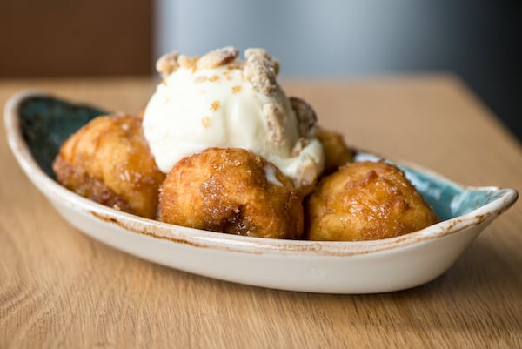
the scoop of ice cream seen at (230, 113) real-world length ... 7.2 cm
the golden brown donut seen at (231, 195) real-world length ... 5.6 cm
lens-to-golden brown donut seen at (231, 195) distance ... 42.6 cm
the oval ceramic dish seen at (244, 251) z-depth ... 41.2 cm
